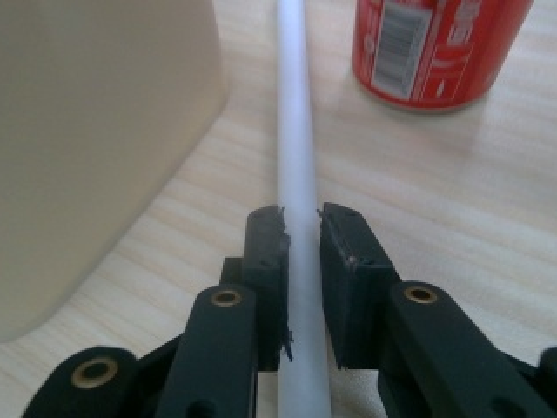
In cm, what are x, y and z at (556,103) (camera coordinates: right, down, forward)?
(10.6, -4.0, 14.7)

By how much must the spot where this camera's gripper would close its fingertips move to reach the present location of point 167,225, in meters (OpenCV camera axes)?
(-0.044, -0.001, 0.020)

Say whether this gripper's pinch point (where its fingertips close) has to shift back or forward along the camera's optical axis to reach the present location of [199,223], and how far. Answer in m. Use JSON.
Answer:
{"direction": "forward", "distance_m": 0.019}

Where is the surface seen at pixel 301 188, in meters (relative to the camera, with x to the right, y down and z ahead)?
(0.006, -0.006, 0.106)

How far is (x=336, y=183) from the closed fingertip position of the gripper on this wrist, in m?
0.03

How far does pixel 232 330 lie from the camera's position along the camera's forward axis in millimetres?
60

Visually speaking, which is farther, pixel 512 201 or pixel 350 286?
pixel 512 201

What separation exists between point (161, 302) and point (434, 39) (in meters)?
0.12

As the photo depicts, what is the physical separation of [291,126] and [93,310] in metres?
0.09

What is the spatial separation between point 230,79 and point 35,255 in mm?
107

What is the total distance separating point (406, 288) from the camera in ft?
0.23

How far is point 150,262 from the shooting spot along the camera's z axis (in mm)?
125

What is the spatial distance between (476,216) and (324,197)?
0.05 meters

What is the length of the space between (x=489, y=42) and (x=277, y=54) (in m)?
0.08

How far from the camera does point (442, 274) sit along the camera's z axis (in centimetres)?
11.6

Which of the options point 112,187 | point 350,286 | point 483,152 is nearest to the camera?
point 350,286

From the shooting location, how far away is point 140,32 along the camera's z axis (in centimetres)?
10.4

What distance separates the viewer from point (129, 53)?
0.10 meters

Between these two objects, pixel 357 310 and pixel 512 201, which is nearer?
pixel 357 310

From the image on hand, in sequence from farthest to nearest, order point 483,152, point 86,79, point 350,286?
point 483,152
point 86,79
point 350,286

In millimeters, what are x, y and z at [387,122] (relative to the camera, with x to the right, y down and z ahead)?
(42, -34, 149)

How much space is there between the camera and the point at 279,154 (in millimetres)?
122

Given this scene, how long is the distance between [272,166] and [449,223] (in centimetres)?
6.4

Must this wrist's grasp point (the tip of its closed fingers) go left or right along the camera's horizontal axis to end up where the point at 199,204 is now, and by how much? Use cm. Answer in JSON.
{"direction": "left", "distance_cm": 3.4}

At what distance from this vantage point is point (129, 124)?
11.4cm

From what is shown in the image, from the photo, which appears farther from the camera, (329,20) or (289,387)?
(329,20)

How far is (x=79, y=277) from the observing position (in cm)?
12.1
